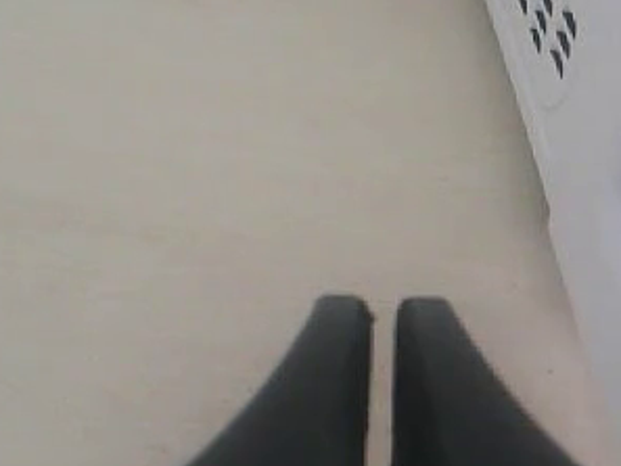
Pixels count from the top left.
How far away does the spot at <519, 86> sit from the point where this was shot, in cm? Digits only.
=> 53.0
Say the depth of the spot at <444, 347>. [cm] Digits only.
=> 10.5
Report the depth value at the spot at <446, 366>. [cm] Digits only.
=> 9.9
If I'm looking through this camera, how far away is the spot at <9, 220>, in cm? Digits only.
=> 43.8
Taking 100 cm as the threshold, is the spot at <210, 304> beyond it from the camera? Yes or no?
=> No.
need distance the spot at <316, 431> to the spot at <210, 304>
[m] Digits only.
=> 0.324
